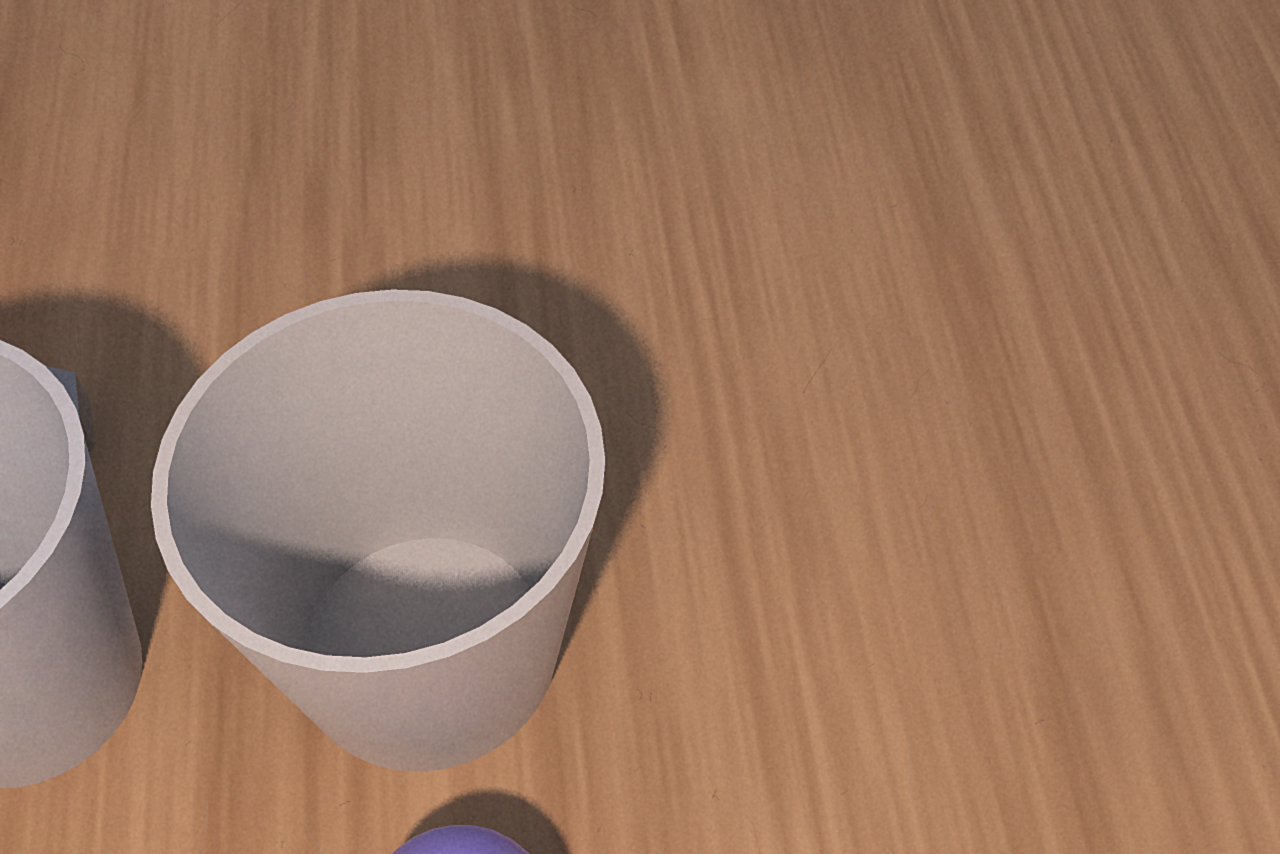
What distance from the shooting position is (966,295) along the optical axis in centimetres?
43.2

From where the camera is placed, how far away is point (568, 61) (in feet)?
1.586

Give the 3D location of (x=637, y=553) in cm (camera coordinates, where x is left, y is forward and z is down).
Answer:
(0.1, 38.7, 3.1)

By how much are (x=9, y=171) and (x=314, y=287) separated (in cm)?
10.4

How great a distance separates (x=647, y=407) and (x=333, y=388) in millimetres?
97

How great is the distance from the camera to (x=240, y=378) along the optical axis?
0.324 metres

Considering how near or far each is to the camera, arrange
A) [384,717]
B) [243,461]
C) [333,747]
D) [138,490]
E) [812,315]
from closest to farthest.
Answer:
1. [384,717]
2. [243,461]
3. [333,747]
4. [138,490]
5. [812,315]

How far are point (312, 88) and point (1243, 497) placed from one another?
290 millimetres

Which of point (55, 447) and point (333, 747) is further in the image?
point (333, 747)

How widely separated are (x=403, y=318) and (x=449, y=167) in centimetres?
13.7

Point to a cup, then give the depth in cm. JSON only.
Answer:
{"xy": [387, 516], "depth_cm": 37.6}

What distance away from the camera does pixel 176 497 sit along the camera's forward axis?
0.307m

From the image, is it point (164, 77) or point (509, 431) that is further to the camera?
point (164, 77)

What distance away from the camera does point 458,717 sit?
0.321 metres

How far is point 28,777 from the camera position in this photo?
1.148 ft

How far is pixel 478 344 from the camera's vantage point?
1.093ft

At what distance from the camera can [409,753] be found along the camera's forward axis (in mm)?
339

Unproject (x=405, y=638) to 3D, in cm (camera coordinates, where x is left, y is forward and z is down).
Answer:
(5.5, 37.0, 5.0)
